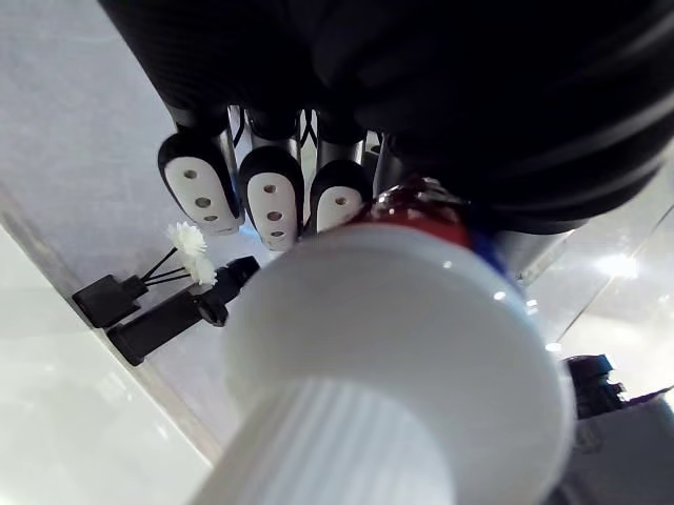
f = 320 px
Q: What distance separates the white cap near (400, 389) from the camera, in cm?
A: 4.7 cm.
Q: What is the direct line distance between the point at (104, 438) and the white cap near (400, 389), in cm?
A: 35.8 cm.
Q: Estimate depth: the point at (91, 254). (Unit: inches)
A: 14.7 in.
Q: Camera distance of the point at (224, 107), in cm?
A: 8.6 cm.
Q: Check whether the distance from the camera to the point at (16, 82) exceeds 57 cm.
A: No.
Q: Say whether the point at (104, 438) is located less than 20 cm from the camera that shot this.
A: No.
